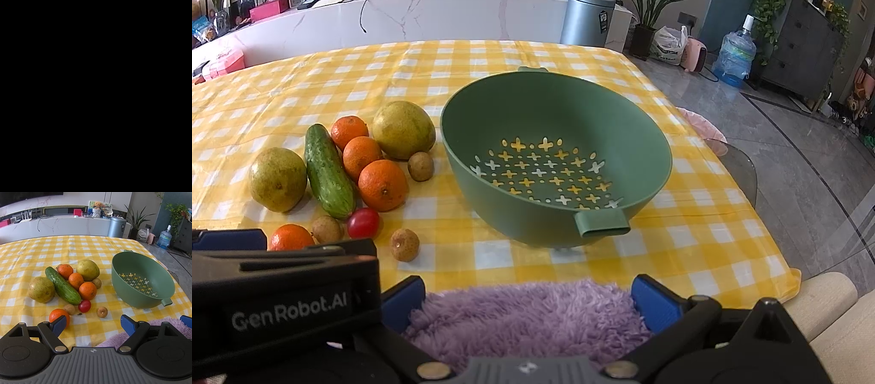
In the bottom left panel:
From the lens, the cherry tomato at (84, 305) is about 24.2cm away.
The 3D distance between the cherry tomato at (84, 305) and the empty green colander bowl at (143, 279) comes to 24.3cm.
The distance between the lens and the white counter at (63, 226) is 146.2cm.
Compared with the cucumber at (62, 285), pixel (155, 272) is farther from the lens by 8.8cm.
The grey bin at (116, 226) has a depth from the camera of 143.6cm.
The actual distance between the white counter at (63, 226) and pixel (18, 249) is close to 130.6cm.
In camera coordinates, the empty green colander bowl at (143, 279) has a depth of 36.9cm.
